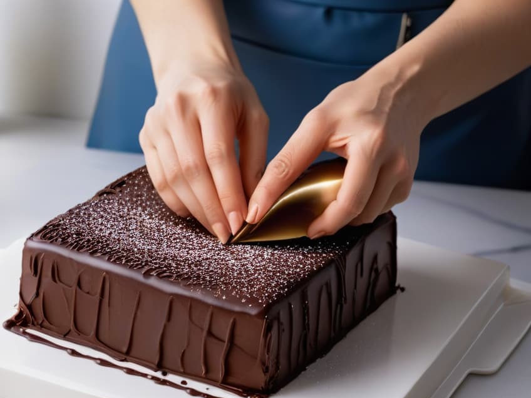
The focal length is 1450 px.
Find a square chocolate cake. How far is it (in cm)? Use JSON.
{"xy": [198, 290], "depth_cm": 91.2}
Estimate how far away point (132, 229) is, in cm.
98.3
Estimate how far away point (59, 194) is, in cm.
125.4
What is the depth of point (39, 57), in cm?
146.4
